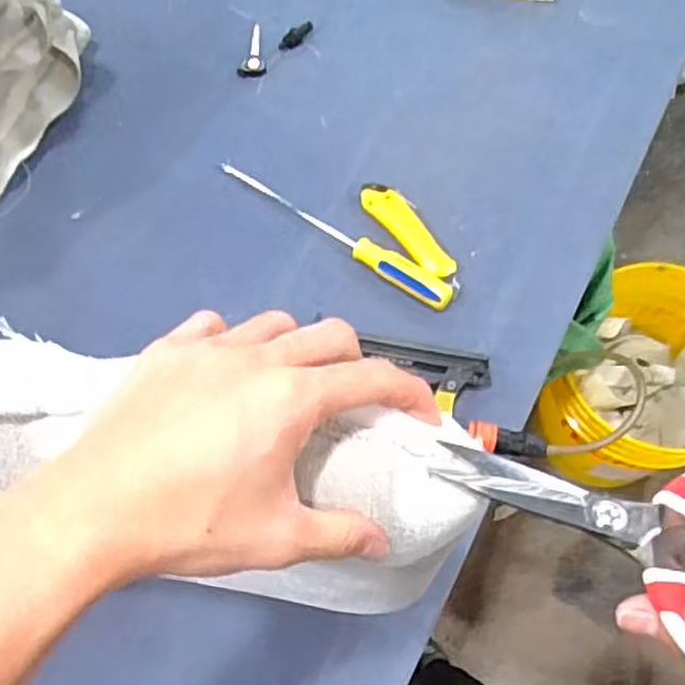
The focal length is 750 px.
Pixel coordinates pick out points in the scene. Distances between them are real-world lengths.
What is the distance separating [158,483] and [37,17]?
2.365 ft

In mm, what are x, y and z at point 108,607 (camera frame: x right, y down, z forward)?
(-209, 236, 662)

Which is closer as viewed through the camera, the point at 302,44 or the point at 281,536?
the point at 281,536

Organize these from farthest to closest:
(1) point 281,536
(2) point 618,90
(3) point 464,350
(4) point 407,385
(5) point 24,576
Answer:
(2) point 618,90
(3) point 464,350
(4) point 407,385
(1) point 281,536
(5) point 24,576

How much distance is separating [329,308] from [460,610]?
83.0 centimetres

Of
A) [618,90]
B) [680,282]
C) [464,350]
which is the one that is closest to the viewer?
[464,350]

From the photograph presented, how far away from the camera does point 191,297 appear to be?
0.804 m

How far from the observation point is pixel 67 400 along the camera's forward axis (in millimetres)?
339

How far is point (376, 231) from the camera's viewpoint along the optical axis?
814 mm

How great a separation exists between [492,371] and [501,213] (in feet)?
0.617

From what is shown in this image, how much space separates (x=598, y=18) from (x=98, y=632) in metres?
0.884

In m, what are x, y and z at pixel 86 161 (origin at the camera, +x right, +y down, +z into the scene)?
(-0.291, -0.205, 0.856)

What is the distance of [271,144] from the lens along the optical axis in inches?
34.11

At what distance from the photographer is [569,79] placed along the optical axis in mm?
893

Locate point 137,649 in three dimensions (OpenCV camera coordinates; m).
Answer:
(-0.181, 0.272, 0.656)

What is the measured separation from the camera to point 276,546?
0.935 ft

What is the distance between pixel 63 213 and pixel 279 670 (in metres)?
0.537

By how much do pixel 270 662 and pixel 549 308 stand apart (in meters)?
0.433

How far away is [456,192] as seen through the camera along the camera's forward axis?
838mm

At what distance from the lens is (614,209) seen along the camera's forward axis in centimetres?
80.5

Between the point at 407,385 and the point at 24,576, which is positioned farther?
the point at 407,385

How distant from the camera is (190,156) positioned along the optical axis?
85.7 cm

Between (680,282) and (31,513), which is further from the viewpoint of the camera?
(680,282)
